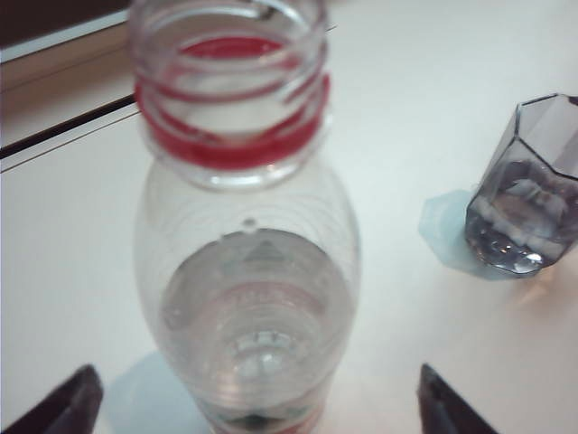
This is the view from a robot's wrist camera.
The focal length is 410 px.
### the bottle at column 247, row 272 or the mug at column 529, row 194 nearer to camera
The mug

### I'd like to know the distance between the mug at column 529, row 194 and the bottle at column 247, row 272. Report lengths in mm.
186 millimetres

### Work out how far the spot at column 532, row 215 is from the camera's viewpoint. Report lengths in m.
0.251 metres

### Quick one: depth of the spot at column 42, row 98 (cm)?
40.2 centimetres

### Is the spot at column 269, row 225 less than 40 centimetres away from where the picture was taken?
Yes

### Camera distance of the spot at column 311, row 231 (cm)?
31.5 centimetres

